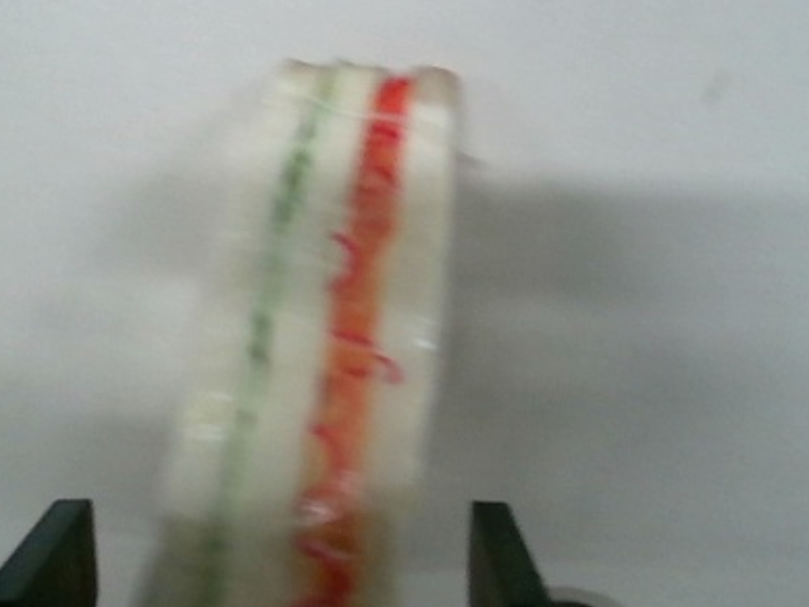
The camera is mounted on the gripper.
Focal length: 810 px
Question: The cream tray at pixel 716,175 is the target. How far do I shift sideways and vertically to align in cm?
Answer: 11.5 centimetres to the right and 6.7 centimetres up should do it.

Question: fingertips—the sandwich at pixel 310,425 distance in cm?
Answer: That's about 2.3 centimetres.

Question: Along the gripper's forward direction, how far do the fingertips have left to the cream tray at pixel 716,175 in cm?
Answer: 7.0 centimetres ahead.

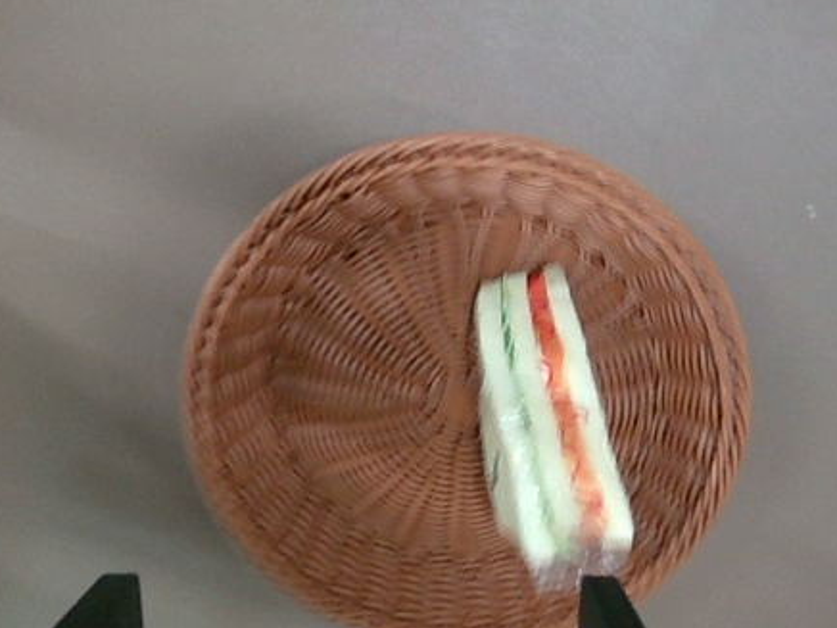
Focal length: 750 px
Question: fingertips—the basket at pixel 283,434 distance in cm?
Answer: That's about 29.3 centimetres.

